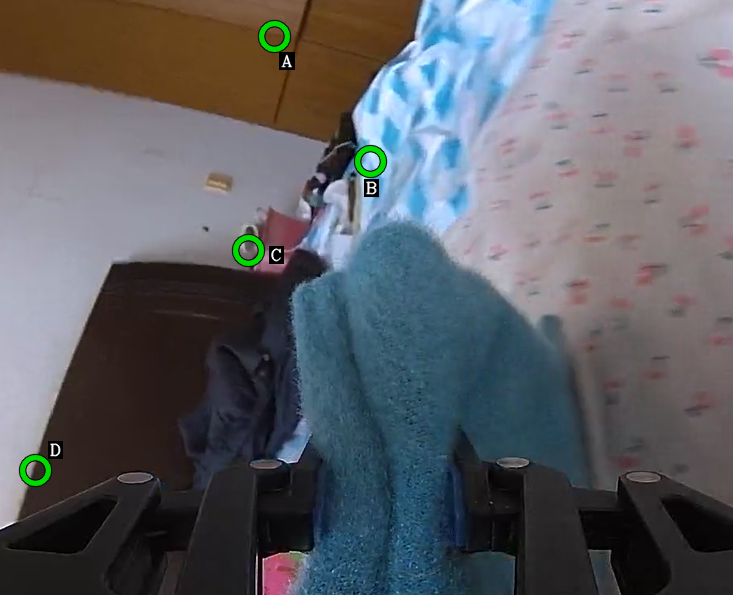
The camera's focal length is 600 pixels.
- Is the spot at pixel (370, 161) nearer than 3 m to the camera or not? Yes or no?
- yes
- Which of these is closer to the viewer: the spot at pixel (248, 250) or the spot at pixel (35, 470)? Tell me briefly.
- The spot at pixel (35, 470), I think.
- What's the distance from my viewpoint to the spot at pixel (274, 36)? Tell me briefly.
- Roughly 2.11 m from the viewpoint.
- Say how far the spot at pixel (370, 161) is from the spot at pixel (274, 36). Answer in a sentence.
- I get 1.27 m.
